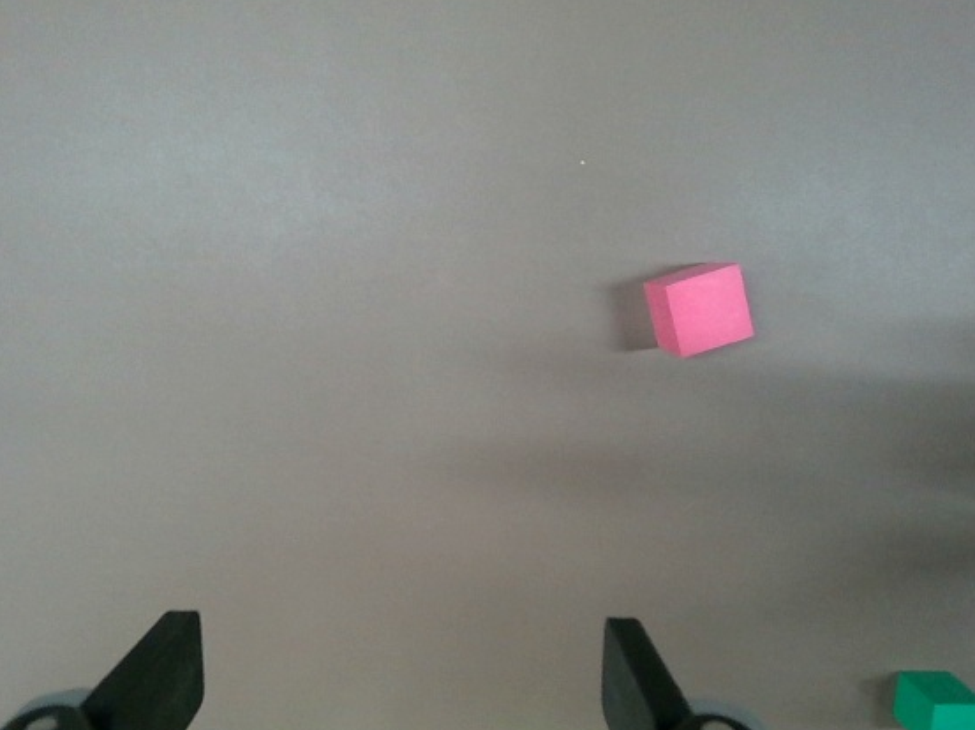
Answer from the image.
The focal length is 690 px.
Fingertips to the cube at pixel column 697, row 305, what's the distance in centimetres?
44.1cm
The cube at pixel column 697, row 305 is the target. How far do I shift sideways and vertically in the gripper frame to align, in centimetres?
20.5cm to the right; 10.1cm up
